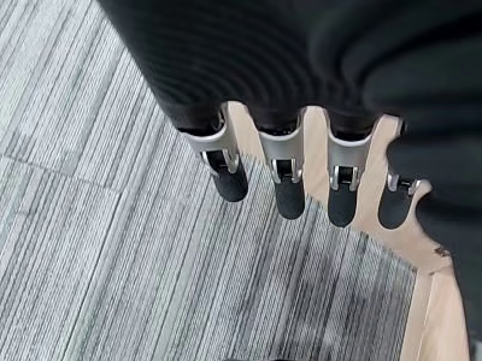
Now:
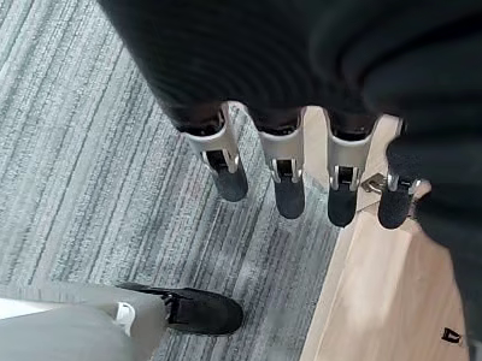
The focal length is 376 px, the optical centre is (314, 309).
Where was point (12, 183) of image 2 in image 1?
[134, 283]
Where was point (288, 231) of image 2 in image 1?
[364, 297]
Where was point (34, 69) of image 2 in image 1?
[148, 189]
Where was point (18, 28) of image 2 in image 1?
[134, 158]
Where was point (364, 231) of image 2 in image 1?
[441, 293]
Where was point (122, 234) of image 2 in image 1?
[221, 316]
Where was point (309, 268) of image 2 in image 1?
[387, 331]
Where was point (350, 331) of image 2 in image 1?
out of view
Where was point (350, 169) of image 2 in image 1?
on the gripper
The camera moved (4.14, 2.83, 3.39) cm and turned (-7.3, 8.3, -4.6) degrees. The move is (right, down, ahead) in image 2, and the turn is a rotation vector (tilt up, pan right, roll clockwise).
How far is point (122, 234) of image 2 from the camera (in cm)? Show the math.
In image 1: (221, 316)
Lens distortion: small
Without the rotation = (221, 316) rotated by (7.3, -8.3, 4.6) degrees = (161, 257)
Disparity in x = 161 - 122 = 39 px
Pixels from centre = 161 - 314 = -153 px
Depth = (focal length · move right - pixels from centre · move ahead) / disparity = (376 · 4.14 - (-153) · 3.39) / 39 = (1556.64 - (-518.67)) / 39 = 2075.31 / 39 = 53.2 cm
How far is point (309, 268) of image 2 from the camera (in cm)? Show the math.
In image 1: (387, 331)
Lens distortion: small
Without the rotation = (387, 331) rotated by (7.3, -8.3, 4.6) degrees = (332, 287)
Disparity in x = 332 - 309 = 23 px
Pixels from centre = 332 - 314 = 18 px
Depth = (focal length · move right - pixels from centre · move ahead) / disparity = (376 · 4.14 - 18 · 3.39) / 23 = (1556.64 - 61.02) / 23 = 1495.62 / 23 = 65.0 cm
